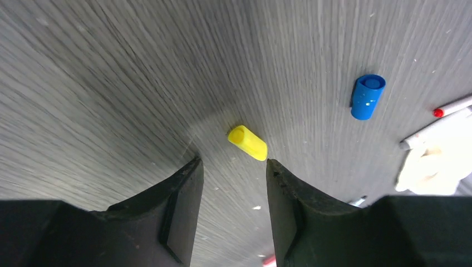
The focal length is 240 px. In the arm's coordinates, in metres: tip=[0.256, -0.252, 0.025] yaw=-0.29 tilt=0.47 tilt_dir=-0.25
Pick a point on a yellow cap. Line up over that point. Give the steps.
Yellow cap: pixel (241, 136)
Going straight down, the gripper lands at: (225, 152)
Offset right in the image ≈ 0.008 m
Offset up in the image ≈ 0.019 m
Image right, in the arm's axes = (cos(yaw), sin(yaw)) = (cos(-0.29), sin(-0.29)) = (0.958, -0.286)
Image up, in the arm's axes = (-sin(yaw), cos(yaw)) = (0.286, 0.958)
Move = offset right × image right + offset up × image up = 0.008 × (0.958, -0.286) + 0.019 × (0.286, 0.958) = (0.013, 0.016) m
Goal = tip + move = (0.256, -0.252) + (0.013, 0.016) = (0.269, -0.236) m
Length of the move = √(0.013² + 0.016²) = 0.021 m
Lined up to begin with (within 0.02 m)? 0.021 ≥ 0.02, so no
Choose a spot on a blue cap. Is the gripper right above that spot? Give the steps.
Blue cap: pixel (370, 83)
Going straight down, the gripper lands at: (225, 152)
Offset right in the image ≈ 0.100 m
Offset up in the image ≈ 0.030 m
Image right, in the arm's axes = (cos(yaw), sin(yaw)) = (cos(-0.29), sin(-0.29)) = (0.958, -0.286)
Image up, in the arm's axes = (-sin(yaw), cos(yaw)) = (0.286, 0.958)
Move = offset right × image right + offset up × image up = 0.100 × (0.958, -0.286) + 0.030 × (0.286, 0.958) = (0.104, 0.000) m
Goal = tip + move = (0.256, -0.252) + (0.104, 0.000) = (0.360, -0.252) m
Length of the move = √(0.104² + 0.000²) = 0.104 m
Lined up (within 0.02 m)? 0.104 ≥ 0.02, so no
